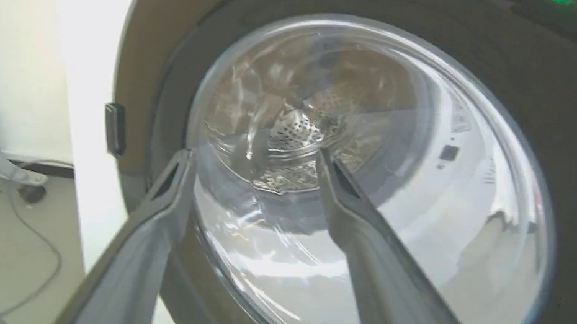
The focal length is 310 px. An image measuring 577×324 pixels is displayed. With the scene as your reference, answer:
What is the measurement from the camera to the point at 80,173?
1.250 ft

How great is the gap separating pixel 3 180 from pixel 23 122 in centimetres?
19.1

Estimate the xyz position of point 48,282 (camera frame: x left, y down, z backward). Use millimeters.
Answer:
(535, 272, -641)

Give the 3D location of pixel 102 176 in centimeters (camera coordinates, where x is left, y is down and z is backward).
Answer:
(24.7, 2.0, -38.2)

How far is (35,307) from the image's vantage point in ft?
1.930

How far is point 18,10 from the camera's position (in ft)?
2.277

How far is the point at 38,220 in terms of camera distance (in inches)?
30.53

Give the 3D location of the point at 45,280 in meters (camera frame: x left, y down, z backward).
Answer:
(0.545, 0.269, -0.644)

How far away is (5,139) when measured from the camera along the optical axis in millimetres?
850

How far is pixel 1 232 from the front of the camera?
71.5cm

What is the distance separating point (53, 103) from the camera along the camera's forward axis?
82.3 cm

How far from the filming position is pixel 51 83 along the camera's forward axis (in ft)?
2.608

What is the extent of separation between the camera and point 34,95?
803 millimetres
